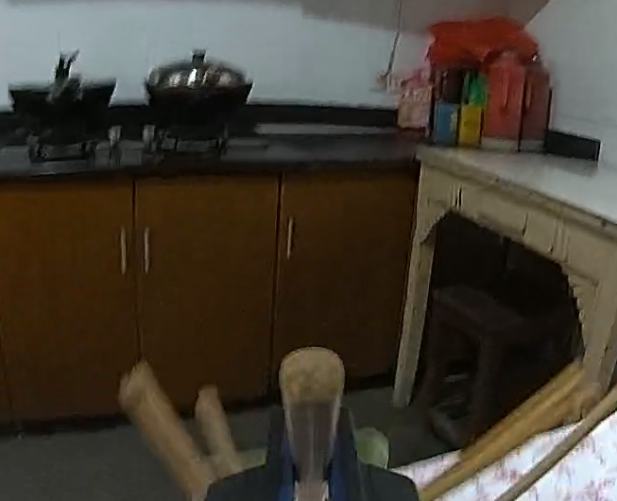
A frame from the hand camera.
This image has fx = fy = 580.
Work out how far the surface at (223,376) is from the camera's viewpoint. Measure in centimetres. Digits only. 165.7
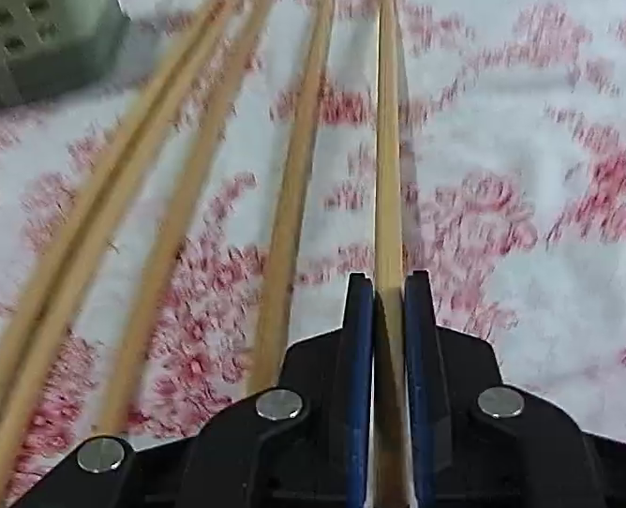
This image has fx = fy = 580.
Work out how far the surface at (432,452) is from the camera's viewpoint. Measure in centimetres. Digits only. 7.8
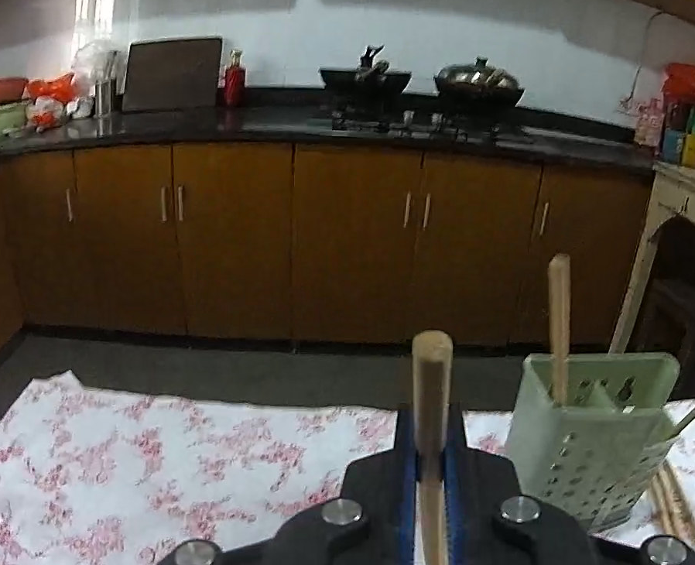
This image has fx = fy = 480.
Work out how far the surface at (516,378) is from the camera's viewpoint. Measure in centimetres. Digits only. 156.0
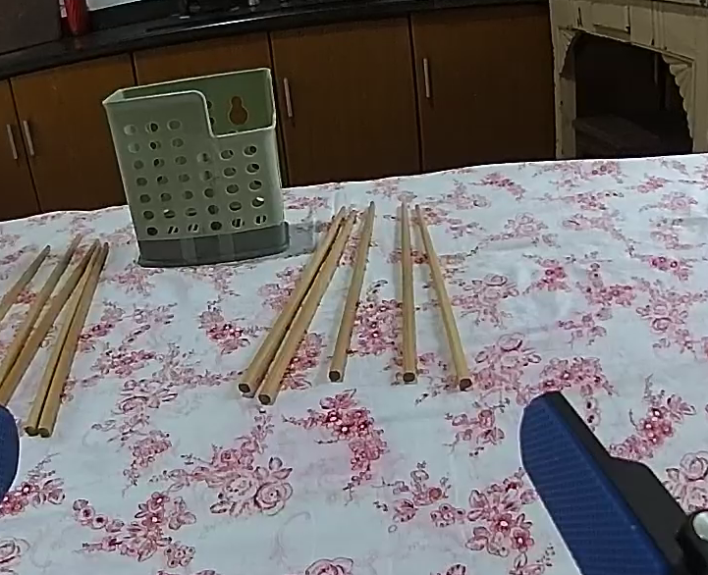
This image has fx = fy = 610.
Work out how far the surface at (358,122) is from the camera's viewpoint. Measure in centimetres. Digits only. 163.6
